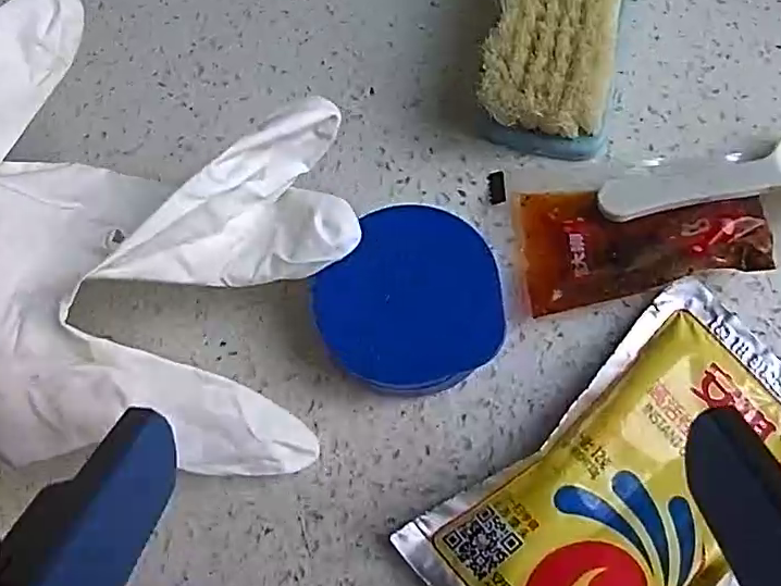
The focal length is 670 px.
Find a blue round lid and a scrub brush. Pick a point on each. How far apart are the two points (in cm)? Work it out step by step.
Blue round lid: pixel (408, 297), depth ≈ 15.2 cm
Scrub brush: pixel (555, 20), depth ≈ 17.4 cm
Gap across the image ≈ 8.3 cm
Depth gap = 17.4 − 15.2 = 2.2 cm
Straight-line distance = √(gap across the image² + depth gap²) = √(8.3² + 2.2²) = 8.6 cm
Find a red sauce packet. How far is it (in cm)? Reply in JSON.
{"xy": [636, 248], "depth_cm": 16.3}
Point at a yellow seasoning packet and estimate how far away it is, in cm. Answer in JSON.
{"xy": [615, 563], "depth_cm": 13.2}
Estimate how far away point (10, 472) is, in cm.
16.0
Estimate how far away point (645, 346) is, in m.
0.158
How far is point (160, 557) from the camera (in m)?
0.148
